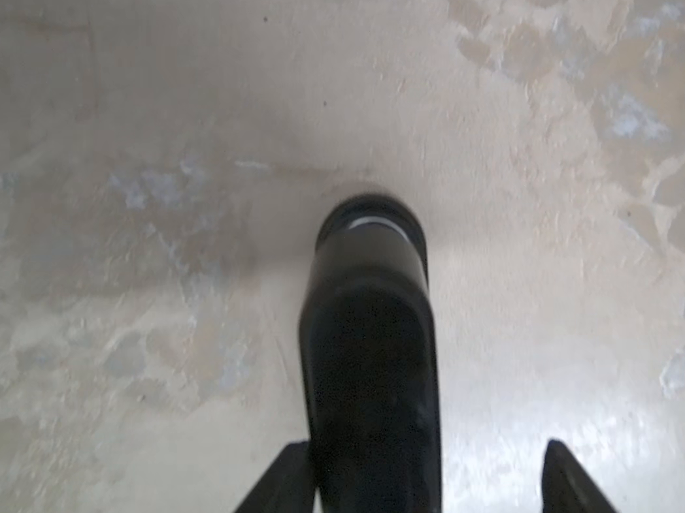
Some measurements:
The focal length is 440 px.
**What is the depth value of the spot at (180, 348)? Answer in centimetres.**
I'd say 16.1 centimetres.

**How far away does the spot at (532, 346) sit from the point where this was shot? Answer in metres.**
About 0.152 metres.

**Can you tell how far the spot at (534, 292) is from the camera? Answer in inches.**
The depth is 5.9 inches.

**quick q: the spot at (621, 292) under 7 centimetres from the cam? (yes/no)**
No

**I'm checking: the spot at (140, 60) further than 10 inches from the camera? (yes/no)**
No

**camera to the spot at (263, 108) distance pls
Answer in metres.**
Looks like 0.148 metres.

